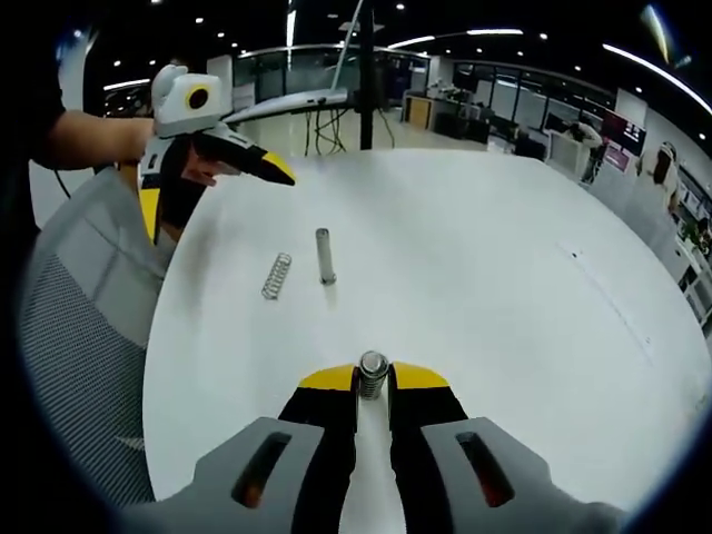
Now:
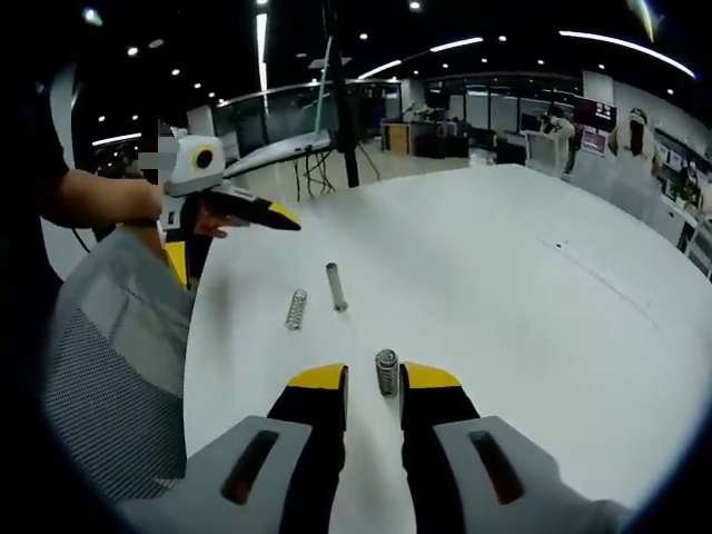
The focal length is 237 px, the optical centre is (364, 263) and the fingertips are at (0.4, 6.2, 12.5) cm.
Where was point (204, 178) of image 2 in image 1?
[195, 119]
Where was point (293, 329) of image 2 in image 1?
[270, 298]
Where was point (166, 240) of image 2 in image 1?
[142, 186]
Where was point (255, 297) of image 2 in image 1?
[235, 256]
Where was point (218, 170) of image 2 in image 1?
[212, 112]
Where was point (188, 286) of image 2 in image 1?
[155, 240]
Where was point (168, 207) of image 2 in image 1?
[152, 149]
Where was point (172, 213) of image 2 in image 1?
[155, 156]
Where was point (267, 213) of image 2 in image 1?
[261, 162]
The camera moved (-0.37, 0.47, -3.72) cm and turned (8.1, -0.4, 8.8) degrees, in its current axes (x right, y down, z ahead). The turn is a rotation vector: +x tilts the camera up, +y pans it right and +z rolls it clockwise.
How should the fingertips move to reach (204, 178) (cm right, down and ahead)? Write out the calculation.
Match in image 1: (195, 119)
Lens distortion: too large to triangulate
Depth ≈ 21.3 cm
Right of the camera ≈ -18.4 cm
Down from the camera ≈ -9.7 cm
From the fingertips = (right, down, depth) − fingertips = (-18.4, -9.7, 21.3) − (0.4, 6.2, 12.5) = (-18.8, -15.9, 8.8) cm
Is that point where the fingertips would close? no
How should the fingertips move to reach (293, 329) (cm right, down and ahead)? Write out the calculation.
Match in image 1: (270, 298)
Lens distortion: too large to triangulate
Depth ≈ 24.5 cm
Right of the camera ≈ -7.9 cm
Down from the camera ≈ 7.3 cm
From the fingertips = (right, down, depth) − fingertips = (-7.9, 7.3, 24.5) − (0.4, 6.2, 12.5) = (-8.3, 1.1, 12.0) cm
Is that point where the fingertips would close? no
